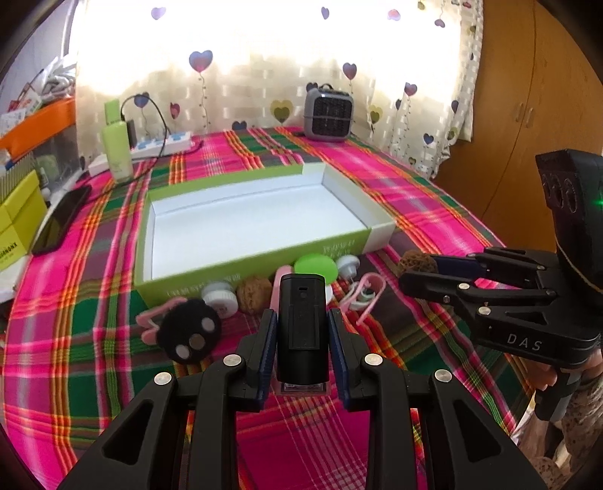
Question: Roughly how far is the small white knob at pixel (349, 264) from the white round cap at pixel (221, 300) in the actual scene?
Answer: 10.7 centimetres.

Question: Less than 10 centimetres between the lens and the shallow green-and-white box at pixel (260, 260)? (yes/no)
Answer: No.

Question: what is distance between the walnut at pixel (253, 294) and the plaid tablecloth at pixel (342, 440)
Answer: 11.7 centimetres.

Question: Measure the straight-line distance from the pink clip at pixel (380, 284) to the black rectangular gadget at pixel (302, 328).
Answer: 10.4 centimetres.

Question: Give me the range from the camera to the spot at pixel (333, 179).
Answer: 30.0 centimetres.

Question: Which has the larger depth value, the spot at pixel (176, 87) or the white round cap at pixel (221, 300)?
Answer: The spot at pixel (176, 87).

